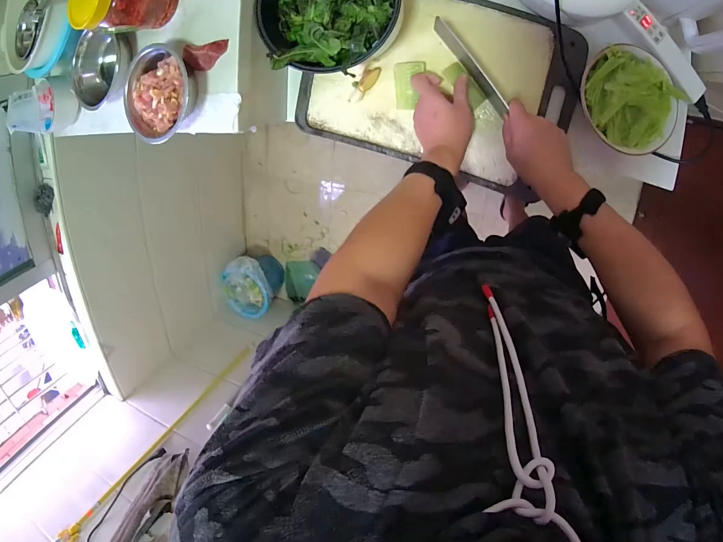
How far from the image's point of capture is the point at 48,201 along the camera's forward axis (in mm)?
675

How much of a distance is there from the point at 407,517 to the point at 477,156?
19.33 inches

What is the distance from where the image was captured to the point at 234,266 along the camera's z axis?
1413 millimetres

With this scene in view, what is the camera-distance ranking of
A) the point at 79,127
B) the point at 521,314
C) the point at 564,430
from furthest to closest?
the point at 79,127, the point at 521,314, the point at 564,430

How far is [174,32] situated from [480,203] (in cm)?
109.1

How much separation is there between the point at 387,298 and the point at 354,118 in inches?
13.70

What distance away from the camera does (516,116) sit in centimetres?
39.9

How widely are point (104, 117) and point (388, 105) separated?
53.8 centimetres

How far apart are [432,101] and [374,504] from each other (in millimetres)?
449

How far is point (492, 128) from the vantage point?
19.78 inches

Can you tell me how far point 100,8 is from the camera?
285mm

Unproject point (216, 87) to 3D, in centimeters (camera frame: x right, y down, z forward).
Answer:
(-20.5, -26.1, 45.1)

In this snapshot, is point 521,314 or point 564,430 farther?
point 521,314

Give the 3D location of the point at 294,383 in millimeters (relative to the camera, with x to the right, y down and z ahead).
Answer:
(-45, 78, 243)

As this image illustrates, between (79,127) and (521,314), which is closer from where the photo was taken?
(521,314)

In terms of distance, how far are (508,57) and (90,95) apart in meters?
0.696

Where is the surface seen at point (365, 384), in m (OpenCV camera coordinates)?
(0.003, 0.079, 0.249)

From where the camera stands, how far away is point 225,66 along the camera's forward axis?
0.432 m

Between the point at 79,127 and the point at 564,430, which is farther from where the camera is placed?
the point at 79,127

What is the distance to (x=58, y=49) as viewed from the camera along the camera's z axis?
390mm

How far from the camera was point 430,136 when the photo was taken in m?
0.453

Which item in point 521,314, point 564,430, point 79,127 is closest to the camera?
point 564,430

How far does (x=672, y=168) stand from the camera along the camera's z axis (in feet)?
1.381
